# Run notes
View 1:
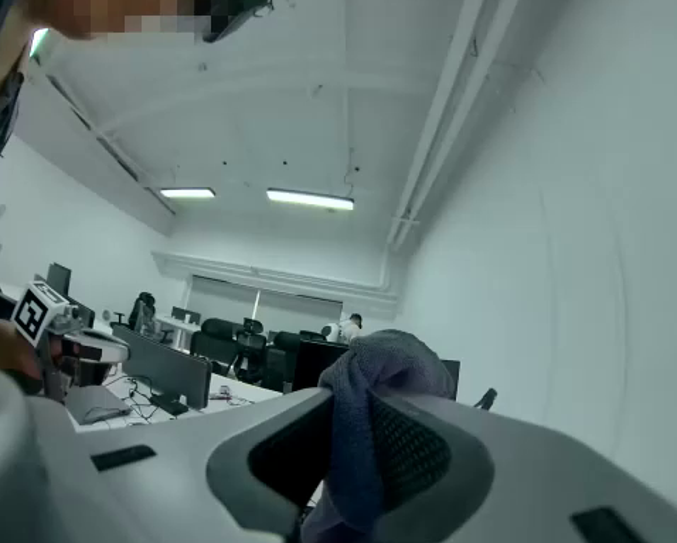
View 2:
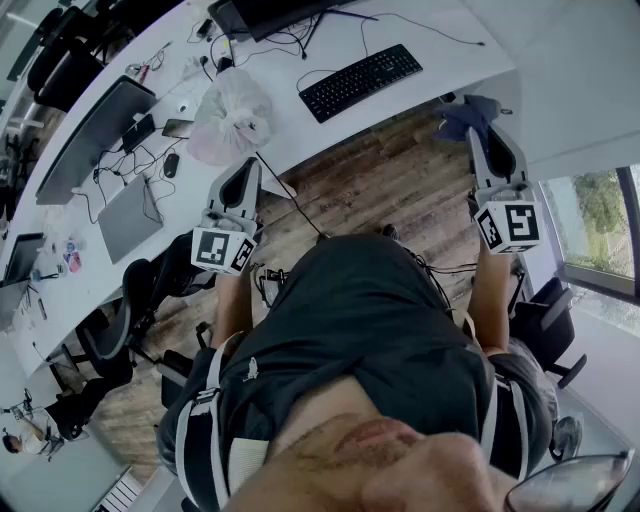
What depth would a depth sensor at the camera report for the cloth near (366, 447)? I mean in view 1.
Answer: Approximately 0.09 m
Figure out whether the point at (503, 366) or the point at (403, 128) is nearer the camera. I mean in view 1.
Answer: The point at (503, 366)
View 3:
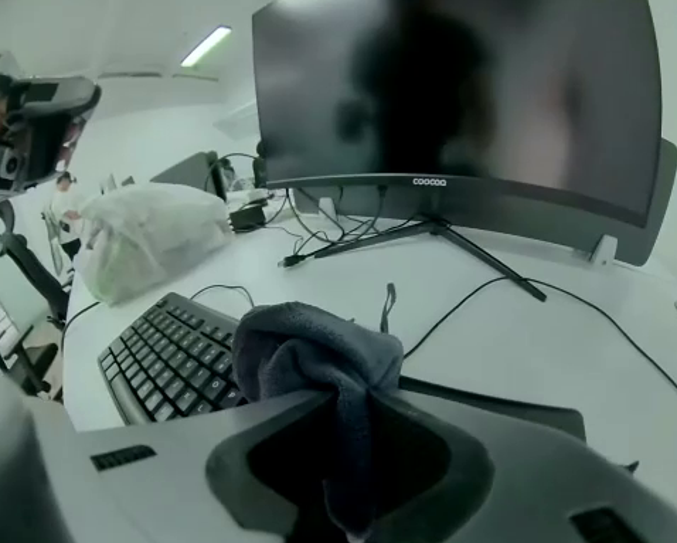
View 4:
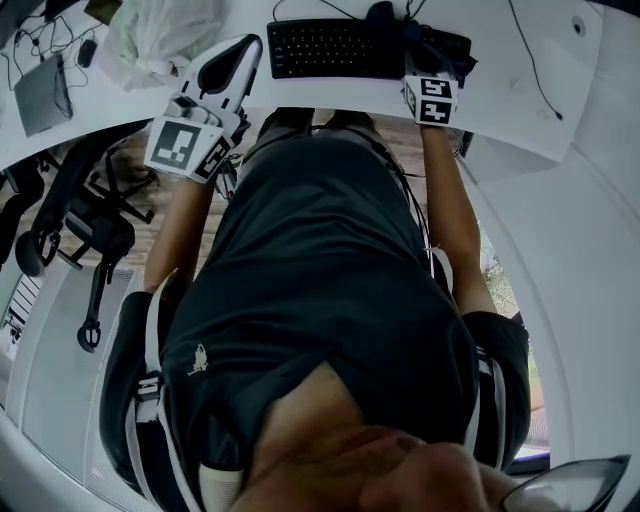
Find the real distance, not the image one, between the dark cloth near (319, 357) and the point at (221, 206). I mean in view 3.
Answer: Approximately 0.47 m
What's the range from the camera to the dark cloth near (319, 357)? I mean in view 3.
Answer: Approximately 0.10 m
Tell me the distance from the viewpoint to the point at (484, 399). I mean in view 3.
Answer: Approximately 0.10 m
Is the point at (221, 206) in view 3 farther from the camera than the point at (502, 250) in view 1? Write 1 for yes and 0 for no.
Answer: 0
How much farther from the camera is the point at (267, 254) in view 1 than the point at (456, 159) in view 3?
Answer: 3.59 m
